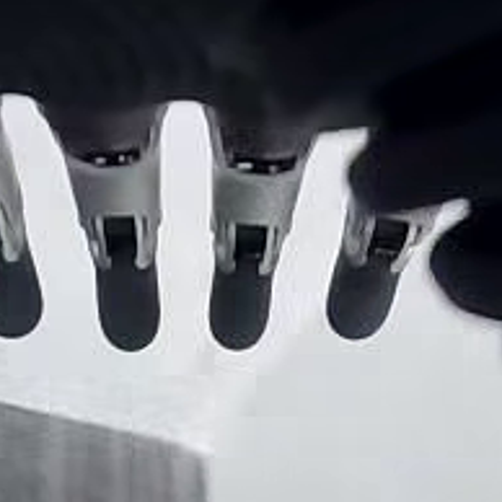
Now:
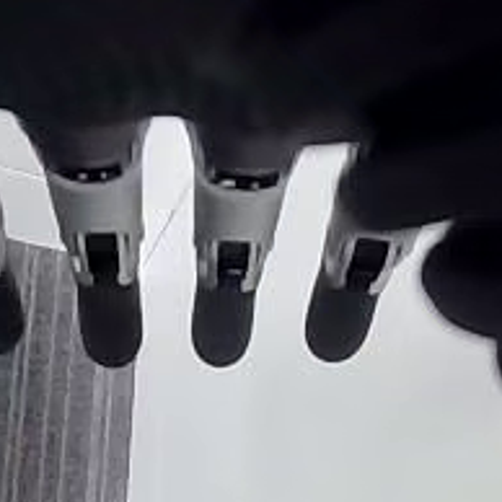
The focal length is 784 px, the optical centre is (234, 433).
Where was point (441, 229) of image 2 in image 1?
on the gripper
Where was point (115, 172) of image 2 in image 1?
on the gripper
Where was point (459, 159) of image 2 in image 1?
on the gripper
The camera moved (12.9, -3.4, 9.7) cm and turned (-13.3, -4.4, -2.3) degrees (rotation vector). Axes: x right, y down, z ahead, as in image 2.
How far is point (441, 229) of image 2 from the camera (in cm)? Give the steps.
Match in image 1: it moves with the camera, so can't triangulate
Estimated depth: about 7.1 cm
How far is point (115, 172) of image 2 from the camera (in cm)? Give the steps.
Match in image 1: it moves with the camera, so can't triangulate
Estimated depth: about 13.3 cm
